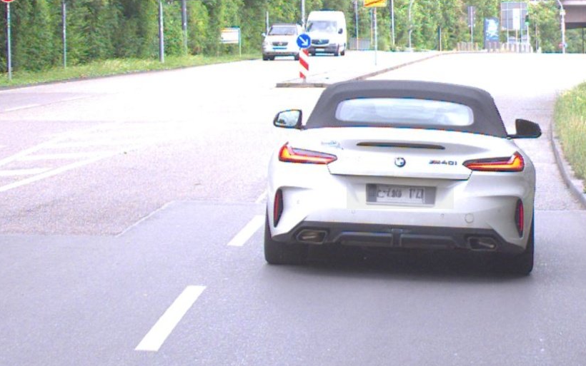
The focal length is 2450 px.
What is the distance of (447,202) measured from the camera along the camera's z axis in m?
15.7

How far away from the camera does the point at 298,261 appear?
53.9 ft

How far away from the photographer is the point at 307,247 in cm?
1593

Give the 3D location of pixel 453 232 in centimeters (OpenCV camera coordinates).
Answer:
(102, 31, 1566)

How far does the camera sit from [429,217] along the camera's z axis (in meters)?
15.7

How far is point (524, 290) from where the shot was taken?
1599 cm

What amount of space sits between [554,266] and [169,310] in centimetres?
317

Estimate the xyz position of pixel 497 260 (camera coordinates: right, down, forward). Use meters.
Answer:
(1.31, 0.50, 15.71)

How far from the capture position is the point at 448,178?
1571 centimetres

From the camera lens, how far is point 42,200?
22.8m

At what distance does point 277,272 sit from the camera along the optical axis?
16.6 m

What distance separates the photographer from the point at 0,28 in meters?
69.1

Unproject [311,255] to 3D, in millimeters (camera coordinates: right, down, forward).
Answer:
(122, 483, 16347)

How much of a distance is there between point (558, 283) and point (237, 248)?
9.09ft

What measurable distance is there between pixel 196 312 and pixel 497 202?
2533 millimetres
